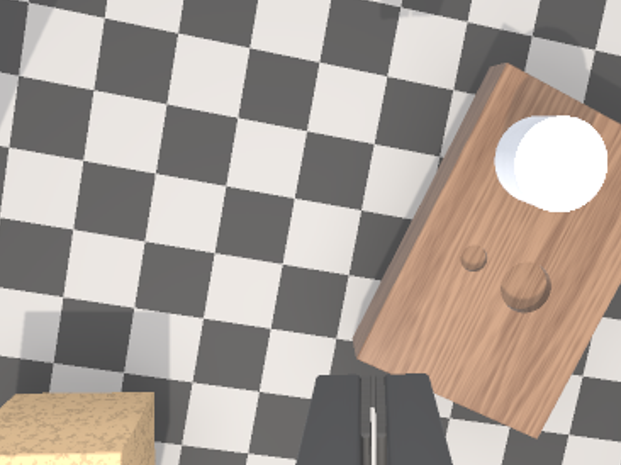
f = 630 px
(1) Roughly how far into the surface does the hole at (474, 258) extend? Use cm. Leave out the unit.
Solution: 0.3
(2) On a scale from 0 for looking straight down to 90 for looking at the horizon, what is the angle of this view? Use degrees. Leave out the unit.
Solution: 11
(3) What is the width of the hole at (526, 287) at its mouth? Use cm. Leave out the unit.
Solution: 2.3
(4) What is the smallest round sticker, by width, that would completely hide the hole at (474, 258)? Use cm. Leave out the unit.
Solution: 1.2
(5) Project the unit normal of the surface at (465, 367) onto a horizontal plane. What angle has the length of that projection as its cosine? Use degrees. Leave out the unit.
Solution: 90
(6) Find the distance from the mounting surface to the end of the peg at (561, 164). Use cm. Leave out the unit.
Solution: 2.6
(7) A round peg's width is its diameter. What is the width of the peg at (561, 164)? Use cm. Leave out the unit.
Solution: 3.7
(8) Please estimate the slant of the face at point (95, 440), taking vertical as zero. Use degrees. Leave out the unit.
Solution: 0
